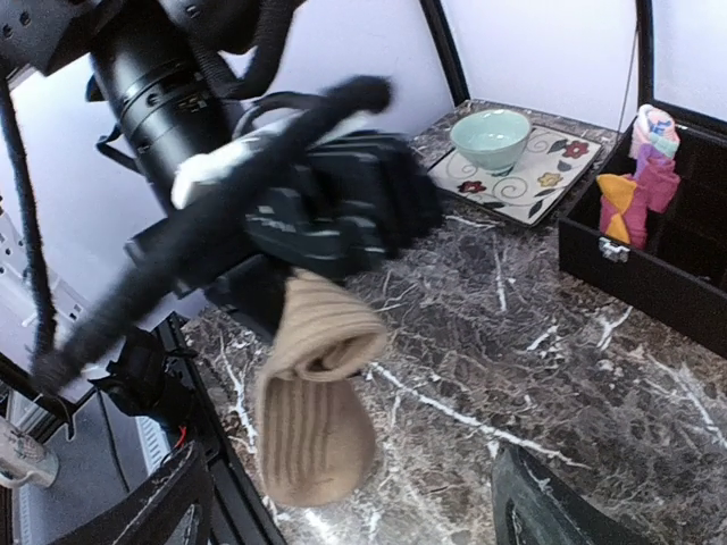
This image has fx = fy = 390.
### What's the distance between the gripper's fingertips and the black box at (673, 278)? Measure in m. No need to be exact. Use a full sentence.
The distance from the fingertips to the black box at (673, 278) is 0.32 metres.

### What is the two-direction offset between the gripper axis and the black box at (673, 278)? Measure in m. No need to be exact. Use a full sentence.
The alignment correction needed for the black box at (673, 278) in the gripper's frame is 0.27 metres to the right and 0.03 metres down.

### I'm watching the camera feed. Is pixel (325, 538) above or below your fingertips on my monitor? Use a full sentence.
In the camera image, pixel (325, 538) is below the fingertips.

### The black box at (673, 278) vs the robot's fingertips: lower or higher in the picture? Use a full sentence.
In the picture, the black box at (673, 278) appears higher than the robot's fingertips.

